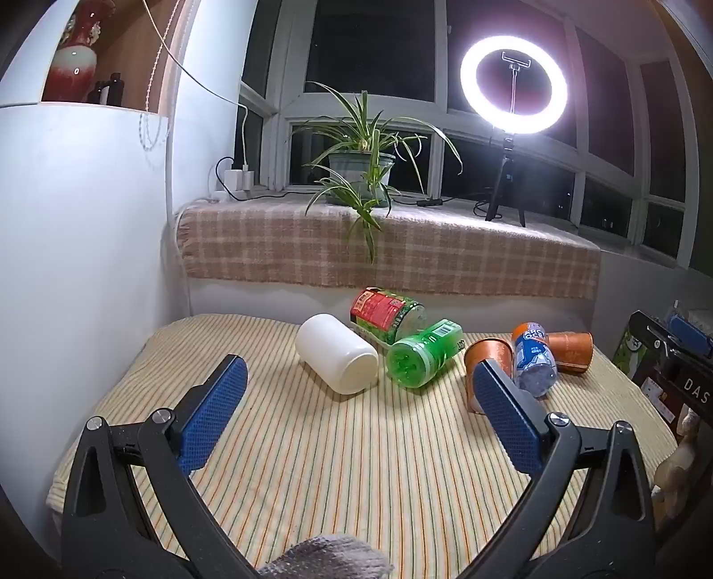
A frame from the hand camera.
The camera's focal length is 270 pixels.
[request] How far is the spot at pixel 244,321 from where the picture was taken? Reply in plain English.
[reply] The photo places the spot at pixel 244,321 at a depth of 0.457 m.
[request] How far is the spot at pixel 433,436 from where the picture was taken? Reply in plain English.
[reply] The photo places the spot at pixel 433,436 at a depth of 0.261 m.
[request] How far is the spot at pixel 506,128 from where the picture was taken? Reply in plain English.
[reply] The photo places the spot at pixel 506,128 at a depth of 0.479 m.
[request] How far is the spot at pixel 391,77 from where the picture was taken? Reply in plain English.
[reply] The photo places the spot at pixel 391,77 at a depth of 0.973 m.
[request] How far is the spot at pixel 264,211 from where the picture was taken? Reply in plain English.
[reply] The photo places the spot at pixel 264,211 at a depth of 0.448 m.
